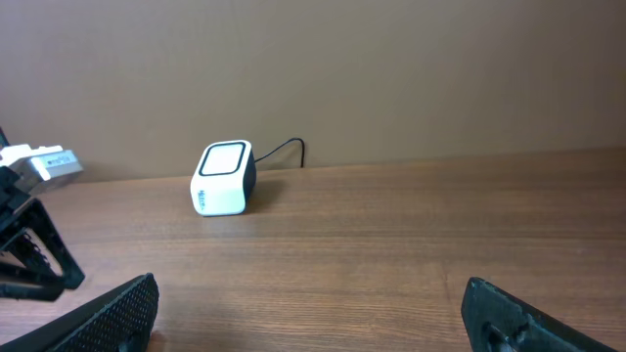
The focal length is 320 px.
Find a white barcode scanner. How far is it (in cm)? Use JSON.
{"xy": [225, 176], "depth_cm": 50.4}
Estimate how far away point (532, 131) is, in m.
0.56
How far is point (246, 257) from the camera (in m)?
0.41
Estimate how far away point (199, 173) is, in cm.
52.0
